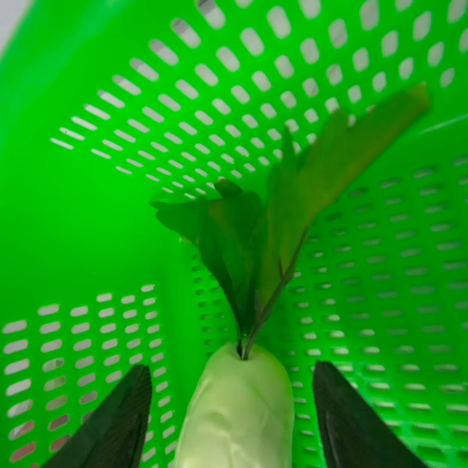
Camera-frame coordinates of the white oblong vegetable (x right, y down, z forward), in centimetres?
(0.3, 6.6, 9.1)
